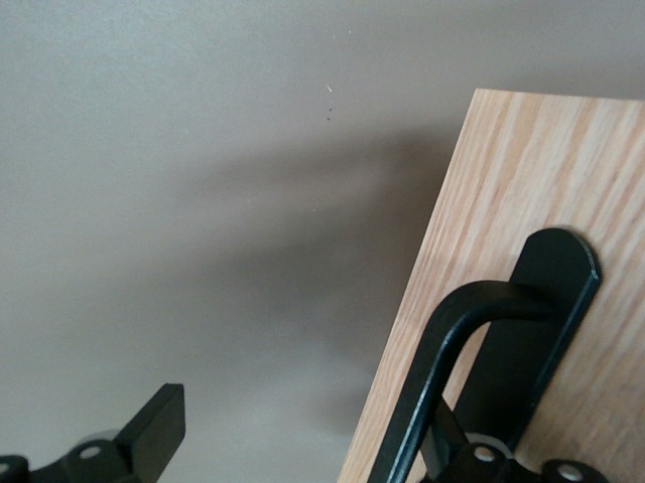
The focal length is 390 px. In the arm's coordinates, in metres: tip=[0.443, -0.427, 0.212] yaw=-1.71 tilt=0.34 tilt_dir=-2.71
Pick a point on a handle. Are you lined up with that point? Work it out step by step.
Handle: pixel (443, 352)
Going straight down, the gripper lands at: (266, 208)
Gap right in the image ≈ 0.041 m
Gap up in the image ≈ 0.037 m (as if seen from straight overhead; perspective puts the point's pixel below the landing spot)
Image right, in the arm's axes = (cos(yaw), sin(yaw)) = (cos(-1.71), sin(-1.71)) = (-0.139, -0.990)
Image up, in the arm's axes = (-sin(yaw), cos(yaw)) = (0.990, -0.139)
Move = gap right × image right + gap up × image up = 0.041 × (-0.139, -0.990) + 0.037 × (0.990, -0.139) = (0.031, -0.046) m
Goal = tip + move = (0.443, -0.427) + (0.031, -0.046) = (0.474, -0.473) m
Distance to move = √(0.031² + (-0.046)²) = 0.055 m
Lined up (within 0.02 m)? 0.055 ≥ 0.02, so no
